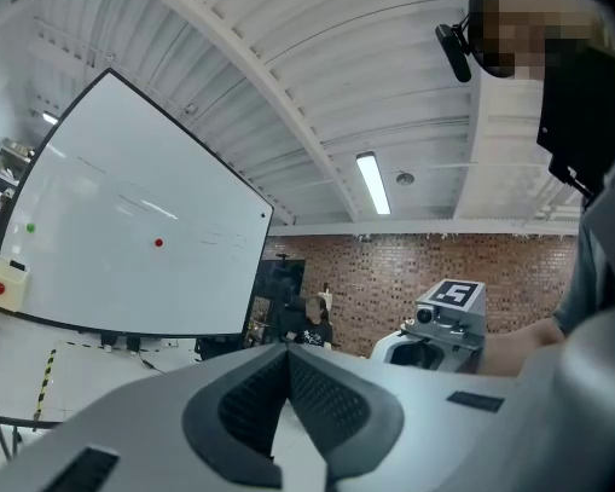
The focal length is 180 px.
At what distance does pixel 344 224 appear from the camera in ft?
13.48

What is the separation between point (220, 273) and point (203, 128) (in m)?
2.59

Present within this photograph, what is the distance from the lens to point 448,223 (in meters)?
3.12

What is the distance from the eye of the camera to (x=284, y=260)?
3.45m

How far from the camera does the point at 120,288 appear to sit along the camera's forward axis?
0.50 metres

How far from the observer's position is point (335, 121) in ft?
6.63

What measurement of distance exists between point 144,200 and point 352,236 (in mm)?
3729

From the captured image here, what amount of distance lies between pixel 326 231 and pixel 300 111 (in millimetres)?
2702

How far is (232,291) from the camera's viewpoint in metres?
1.08

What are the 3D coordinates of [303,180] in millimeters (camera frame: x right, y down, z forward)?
(-57, -1239, 3360)

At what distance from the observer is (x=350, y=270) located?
3677 mm

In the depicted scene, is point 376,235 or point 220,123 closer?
point 220,123

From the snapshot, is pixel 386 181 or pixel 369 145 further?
pixel 386 181

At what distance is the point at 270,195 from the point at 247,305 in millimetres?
3319

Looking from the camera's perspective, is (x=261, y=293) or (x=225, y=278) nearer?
(x=225, y=278)

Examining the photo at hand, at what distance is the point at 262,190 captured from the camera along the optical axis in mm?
3906

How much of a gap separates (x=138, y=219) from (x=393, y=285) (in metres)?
3.59

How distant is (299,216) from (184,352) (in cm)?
397.3

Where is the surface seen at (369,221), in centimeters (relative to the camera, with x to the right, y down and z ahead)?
(132.8, -51.9, 386.5)

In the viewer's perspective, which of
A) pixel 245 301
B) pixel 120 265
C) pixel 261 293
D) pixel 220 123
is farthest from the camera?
pixel 261 293

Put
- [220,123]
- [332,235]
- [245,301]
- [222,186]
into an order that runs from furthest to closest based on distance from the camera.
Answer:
1. [332,235]
2. [220,123]
3. [245,301]
4. [222,186]

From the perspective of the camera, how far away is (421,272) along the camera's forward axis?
121.11 inches

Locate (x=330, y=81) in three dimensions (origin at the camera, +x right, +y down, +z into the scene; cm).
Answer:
(27.6, -169.7, 152.3)
